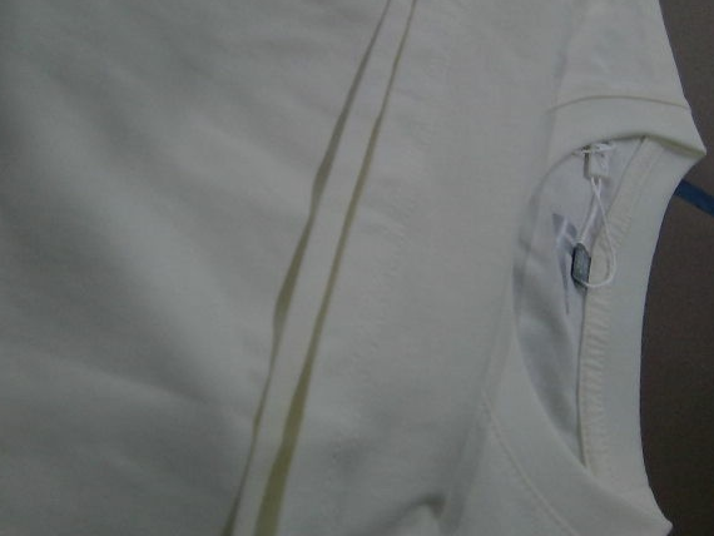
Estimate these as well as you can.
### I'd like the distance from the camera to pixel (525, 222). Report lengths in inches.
~8.6 inches

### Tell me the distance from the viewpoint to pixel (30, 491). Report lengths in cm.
~13.6 centimetres

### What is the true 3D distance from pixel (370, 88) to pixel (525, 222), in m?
~0.076 metres

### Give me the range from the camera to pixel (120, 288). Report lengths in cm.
~15.9 centimetres

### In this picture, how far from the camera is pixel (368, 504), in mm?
~167 millimetres

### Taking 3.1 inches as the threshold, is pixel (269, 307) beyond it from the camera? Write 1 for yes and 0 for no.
1

